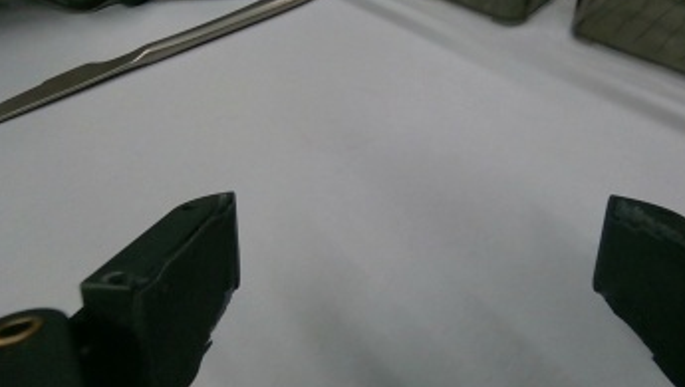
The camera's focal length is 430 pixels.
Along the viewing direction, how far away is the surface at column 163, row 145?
Approx. 19.8 cm

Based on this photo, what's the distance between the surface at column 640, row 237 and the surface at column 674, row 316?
Approx. 1.4 cm

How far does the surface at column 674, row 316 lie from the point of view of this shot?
Approx. 6.7 cm

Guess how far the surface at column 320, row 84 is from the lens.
Approx. 20.5 cm

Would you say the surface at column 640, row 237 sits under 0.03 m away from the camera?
No

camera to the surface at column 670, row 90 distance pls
Approx. 16.3 cm

